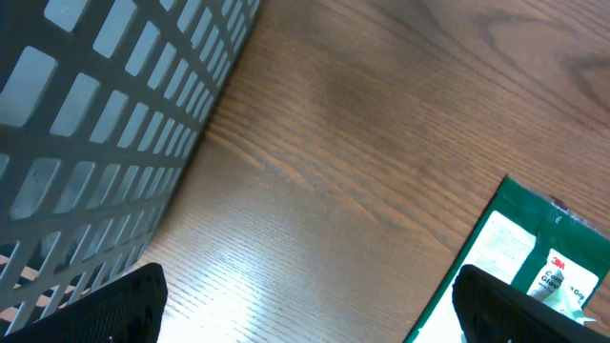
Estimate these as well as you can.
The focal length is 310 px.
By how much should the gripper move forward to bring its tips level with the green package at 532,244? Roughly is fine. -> That'd be 0.19 meters.
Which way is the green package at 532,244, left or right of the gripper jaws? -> Should be right.
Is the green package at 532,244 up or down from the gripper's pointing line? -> You'd move down.
